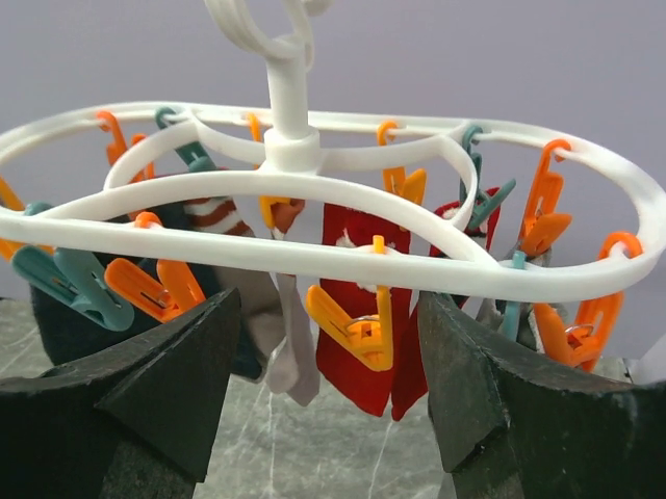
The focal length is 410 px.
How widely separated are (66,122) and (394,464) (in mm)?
547

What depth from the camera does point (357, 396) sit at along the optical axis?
0.386 m

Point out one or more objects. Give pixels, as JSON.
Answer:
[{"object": "empty orange clip", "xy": [360, 322]}]

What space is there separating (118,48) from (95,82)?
55 mm

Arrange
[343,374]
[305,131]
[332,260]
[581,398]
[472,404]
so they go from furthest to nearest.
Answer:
[343,374] → [305,131] → [332,260] → [472,404] → [581,398]

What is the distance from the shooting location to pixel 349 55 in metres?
0.404

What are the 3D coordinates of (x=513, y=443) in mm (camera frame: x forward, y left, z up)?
(66, -28, -32)

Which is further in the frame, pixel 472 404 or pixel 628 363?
pixel 628 363

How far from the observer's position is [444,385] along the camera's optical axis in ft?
0.353

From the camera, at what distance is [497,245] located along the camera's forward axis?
54.4 cm

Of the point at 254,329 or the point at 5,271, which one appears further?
the point at 5,271

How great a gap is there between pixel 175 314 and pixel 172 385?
0.105m

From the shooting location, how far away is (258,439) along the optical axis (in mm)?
587

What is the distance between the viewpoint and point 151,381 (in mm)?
82

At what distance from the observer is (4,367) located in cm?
67.6

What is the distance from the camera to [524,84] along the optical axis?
400mm

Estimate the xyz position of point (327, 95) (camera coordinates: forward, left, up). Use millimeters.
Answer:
(431, 15, 161)

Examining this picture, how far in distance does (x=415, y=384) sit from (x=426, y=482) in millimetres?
261
